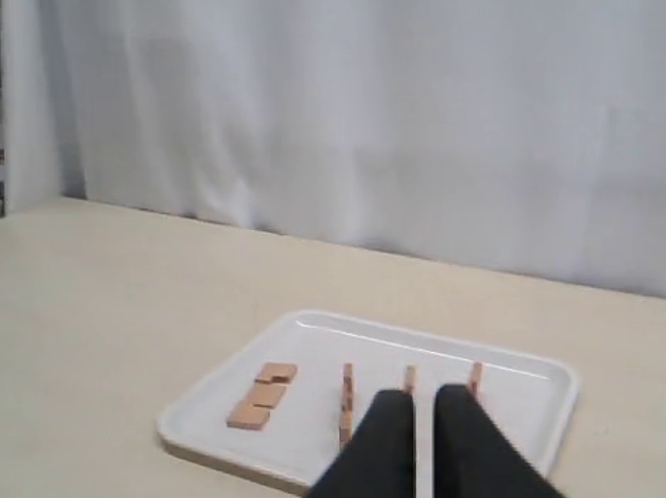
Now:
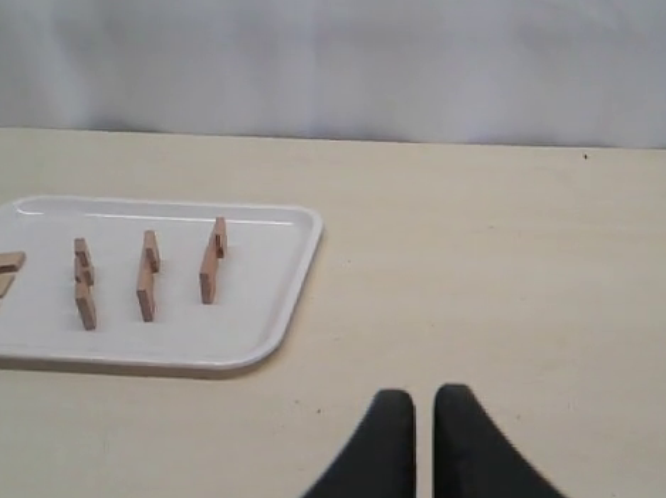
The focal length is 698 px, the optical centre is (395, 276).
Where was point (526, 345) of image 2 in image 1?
out of view
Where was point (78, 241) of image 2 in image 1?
[347, 367]
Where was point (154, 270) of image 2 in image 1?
hidden
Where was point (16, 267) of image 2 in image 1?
[288, 379]
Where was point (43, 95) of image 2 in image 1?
[332, 215]
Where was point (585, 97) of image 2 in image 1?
out of view
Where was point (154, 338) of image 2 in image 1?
hidden
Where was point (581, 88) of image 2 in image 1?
out of view
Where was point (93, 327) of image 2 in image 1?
hidden
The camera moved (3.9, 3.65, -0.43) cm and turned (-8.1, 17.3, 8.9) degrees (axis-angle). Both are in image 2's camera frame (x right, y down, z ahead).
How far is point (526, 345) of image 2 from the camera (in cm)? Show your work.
In image 1: out of view, so can't triangulate
Depth by eye: about 43.4 cm
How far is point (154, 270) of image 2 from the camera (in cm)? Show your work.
In image 1: hidden, so can't triangulate
Depth by eye: about 49.1 cm
